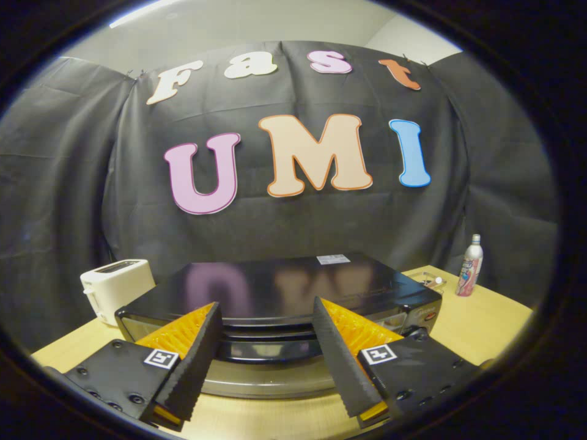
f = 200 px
Can you see whether the spot at (x=174, y=210) or the spot at (x=211, y=316) is farther from the camera? The spot at (x=174, y=210)
Guess how far the spot at (x=219, y=291) is from the lens. 19.2 cm
Distance, the spot at (x=105, y=247) to the spot at (x=307, y=225)? 84.5 cm
What distance separates the spot at (x=105, y=247) from the camera? 55.8 cm
